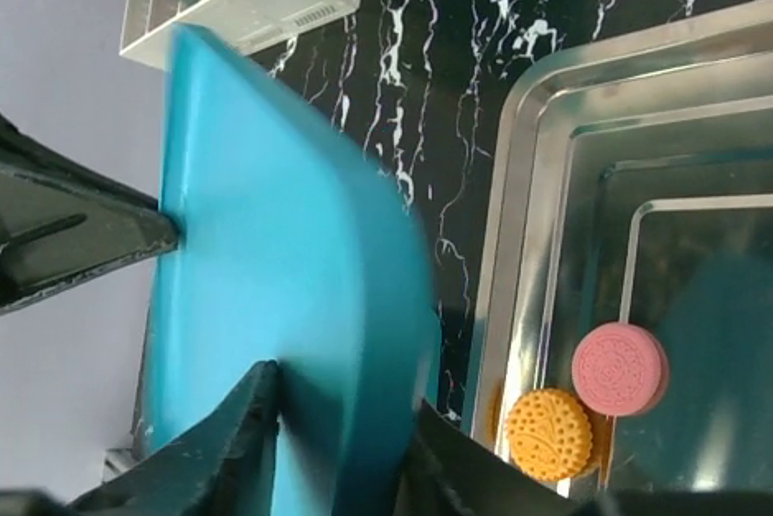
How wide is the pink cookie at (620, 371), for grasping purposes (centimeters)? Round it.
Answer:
I'd put it at 5 centimeters.
